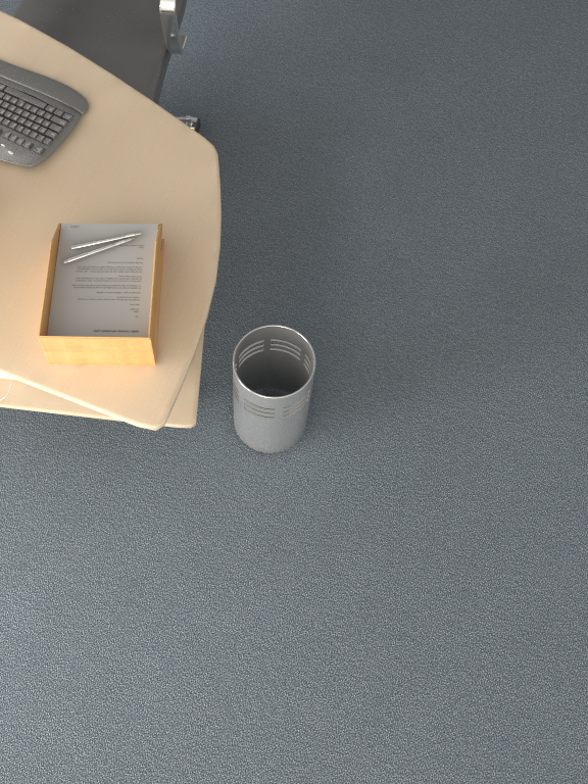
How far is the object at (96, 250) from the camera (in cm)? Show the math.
Endpoints: (64, 263), (135, 237)
Actual span ≈ 16.1 cm
Span in pixels = √((135 − 64)² + (263 − 237)²) = 76 px
Focal length ≈ 910 px
Distance from the camera = focal length × actual span / span in pixels = 910 × 16.1 / 76 = 192.8 cm
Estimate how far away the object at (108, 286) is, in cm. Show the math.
Endpoints: (101, 224), (101, 364)
Actual span ≈ 29.0 cm
Span in pixels = 364 − 224 = 140 px
Distance from the camera = focal length × actual span / span in pixels = 910 × 29.0 / 140 = 188.5 cm
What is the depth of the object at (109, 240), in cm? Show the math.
Endpoints: (71, 248), (141, 233)
Actual span ≈ 15.4 cm
Span in pixels = √((141 − 71)² + (248 − 233)²) = 72 px
Distance from the camera = focal length × actual span / span in pixels = 910 × 15.4 / 72 = 194.6 cm
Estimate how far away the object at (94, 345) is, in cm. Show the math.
Endpoints: (59, 227), (58, 363)
Actual span ≈ 28.9 cm
Span in pixels = √((59 − 58)² + (363 − 227)²) = 136 px
Distance from the camera = focal length × actual span / span in pixels = 910 × 28.9 / 136 = 193.4 cm
